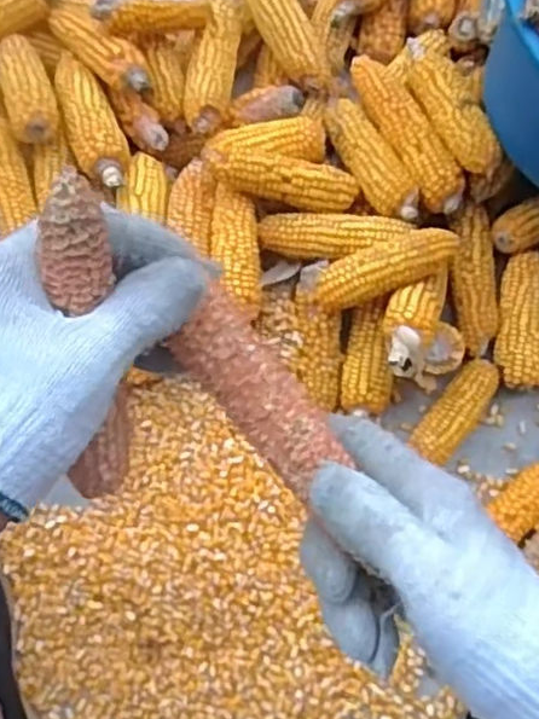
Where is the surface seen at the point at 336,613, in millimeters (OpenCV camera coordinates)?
(28, 108, 338)

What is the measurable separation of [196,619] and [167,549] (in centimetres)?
6.9

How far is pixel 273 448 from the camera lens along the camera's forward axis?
33.8 cm

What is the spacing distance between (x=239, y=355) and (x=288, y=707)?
50.7cm

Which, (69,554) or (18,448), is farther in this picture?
(69,554)

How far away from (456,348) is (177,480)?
29.6 centimetres

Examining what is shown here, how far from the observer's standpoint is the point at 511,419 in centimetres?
80.0

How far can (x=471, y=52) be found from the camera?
83.9 cm

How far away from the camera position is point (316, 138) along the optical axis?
768 millimetres

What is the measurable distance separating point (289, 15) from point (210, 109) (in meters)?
0.139

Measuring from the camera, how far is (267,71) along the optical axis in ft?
2.814

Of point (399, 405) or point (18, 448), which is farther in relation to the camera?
point (399, 405)

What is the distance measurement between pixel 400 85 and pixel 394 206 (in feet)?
0.440

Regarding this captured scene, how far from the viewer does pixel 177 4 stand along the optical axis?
2.538 ft

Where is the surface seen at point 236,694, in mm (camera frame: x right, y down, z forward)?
(-32, 308, 727)

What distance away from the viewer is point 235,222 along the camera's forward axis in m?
0.747

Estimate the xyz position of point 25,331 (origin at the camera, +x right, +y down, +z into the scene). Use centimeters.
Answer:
(-9.4, -1.1, 29.6)

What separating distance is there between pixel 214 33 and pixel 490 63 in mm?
275

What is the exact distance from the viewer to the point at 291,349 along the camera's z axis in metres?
0.771

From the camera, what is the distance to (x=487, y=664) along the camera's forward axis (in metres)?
0.299
